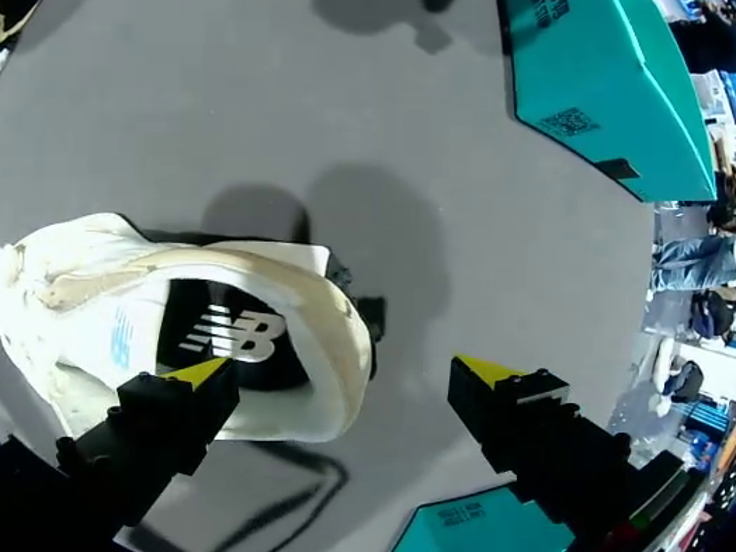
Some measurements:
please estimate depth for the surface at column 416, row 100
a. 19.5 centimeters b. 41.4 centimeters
a
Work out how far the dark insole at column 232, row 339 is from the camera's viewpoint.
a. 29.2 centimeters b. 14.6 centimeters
b
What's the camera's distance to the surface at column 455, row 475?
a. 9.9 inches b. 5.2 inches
a
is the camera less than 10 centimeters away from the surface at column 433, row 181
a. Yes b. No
b
